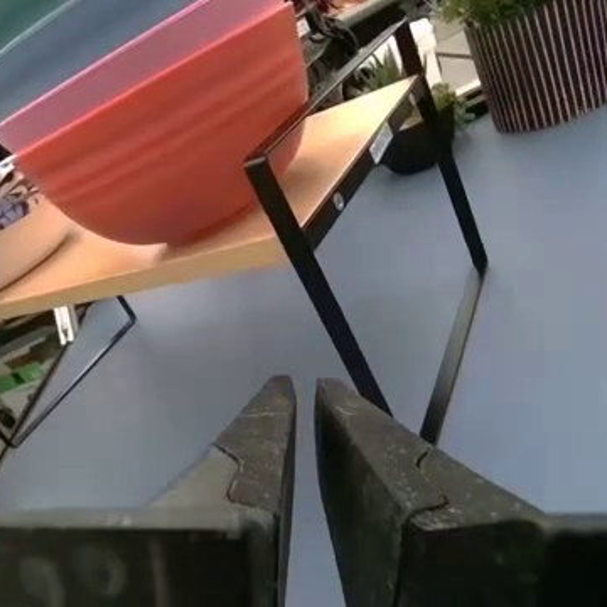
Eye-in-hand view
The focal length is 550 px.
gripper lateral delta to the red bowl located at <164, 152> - Left by 4.9 centimetres.
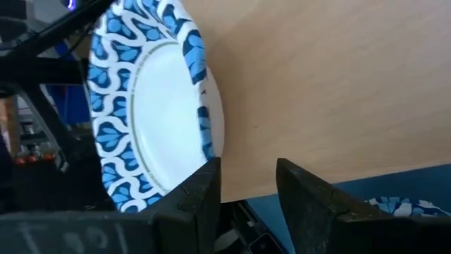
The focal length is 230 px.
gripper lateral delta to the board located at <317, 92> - Right by 3.4 centimetres.
